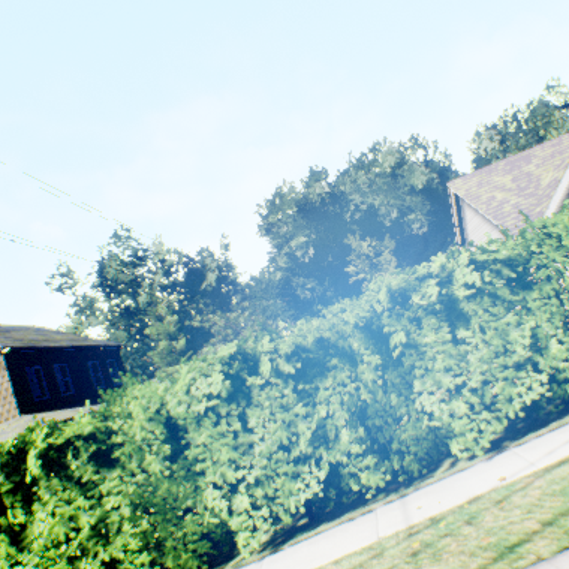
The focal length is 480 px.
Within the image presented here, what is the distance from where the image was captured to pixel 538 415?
8.31m

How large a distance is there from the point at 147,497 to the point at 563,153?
72.5ft

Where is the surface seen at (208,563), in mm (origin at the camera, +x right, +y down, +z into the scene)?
(-1204, 4723, 8759)

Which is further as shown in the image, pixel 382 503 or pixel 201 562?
pixel 201 562

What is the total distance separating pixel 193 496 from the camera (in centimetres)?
814

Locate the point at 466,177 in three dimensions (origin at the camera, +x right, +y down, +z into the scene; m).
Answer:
(9.13, -5.35, 22.59)

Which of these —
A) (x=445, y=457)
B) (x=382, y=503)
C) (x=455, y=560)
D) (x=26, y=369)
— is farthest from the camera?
(x=26, y=369)

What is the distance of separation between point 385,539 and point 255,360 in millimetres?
3326

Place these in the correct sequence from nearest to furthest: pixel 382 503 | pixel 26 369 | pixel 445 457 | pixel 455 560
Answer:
pixel 455 560, pixel 382 503, pixel 445 457, pixel 26 369

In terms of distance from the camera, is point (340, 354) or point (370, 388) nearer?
point (370, 388)

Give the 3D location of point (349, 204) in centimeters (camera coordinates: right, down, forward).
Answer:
(831, -999, 5801)

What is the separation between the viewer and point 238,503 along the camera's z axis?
7858 mm

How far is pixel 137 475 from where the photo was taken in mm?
8407

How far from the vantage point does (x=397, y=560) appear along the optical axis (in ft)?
17.8

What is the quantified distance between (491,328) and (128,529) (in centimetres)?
639

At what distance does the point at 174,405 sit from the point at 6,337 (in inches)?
770

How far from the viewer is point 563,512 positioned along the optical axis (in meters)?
4.70

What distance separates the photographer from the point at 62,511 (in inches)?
322

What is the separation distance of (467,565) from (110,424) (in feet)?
19.0

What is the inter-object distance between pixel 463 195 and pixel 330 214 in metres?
34.6

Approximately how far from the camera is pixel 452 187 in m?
22.3

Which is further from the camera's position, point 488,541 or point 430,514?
point 430,514

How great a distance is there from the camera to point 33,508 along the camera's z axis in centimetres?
816
